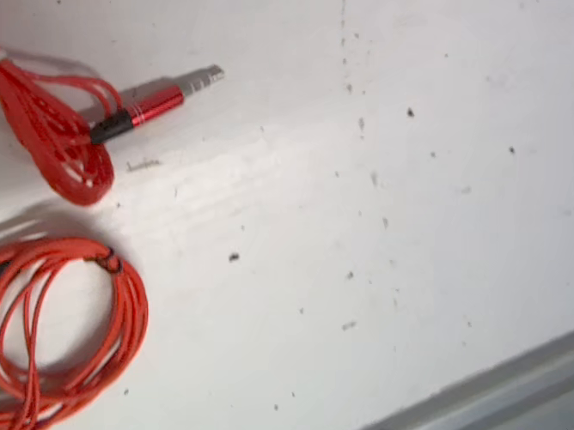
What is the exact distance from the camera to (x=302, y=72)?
17.5 centimetres

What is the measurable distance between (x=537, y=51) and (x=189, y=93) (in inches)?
4.84

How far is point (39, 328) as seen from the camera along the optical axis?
0.519ft

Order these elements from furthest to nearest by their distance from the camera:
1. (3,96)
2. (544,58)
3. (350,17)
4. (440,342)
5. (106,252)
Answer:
(440,342)
(544,58)
(350,17)
(106,252)
(3,96)

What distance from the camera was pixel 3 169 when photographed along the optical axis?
0.139 meters

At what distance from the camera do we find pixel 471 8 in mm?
197

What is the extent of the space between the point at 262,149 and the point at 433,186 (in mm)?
66

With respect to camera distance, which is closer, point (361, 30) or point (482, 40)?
point (361, 30)

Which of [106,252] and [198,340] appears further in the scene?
[198,340]

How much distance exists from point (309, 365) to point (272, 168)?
7.0cm

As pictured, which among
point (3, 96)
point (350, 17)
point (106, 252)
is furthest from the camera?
point (350, 17)

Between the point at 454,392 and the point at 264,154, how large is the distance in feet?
0.419

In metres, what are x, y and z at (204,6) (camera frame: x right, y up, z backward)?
(-0.022, 0.053, -0.152)

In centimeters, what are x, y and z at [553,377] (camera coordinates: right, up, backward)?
(9.8, -5.7, -27.8)

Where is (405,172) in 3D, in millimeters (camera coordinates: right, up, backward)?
(35, 14, -206)

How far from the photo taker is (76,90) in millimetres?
141

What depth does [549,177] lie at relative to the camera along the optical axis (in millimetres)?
240

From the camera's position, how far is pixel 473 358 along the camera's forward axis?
0.253 metres

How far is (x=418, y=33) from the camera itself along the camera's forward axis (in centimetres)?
19.1

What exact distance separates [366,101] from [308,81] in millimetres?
22

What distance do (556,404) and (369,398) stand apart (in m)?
0.093

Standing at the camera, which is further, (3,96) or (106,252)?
(106,252)

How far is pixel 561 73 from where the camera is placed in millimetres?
226
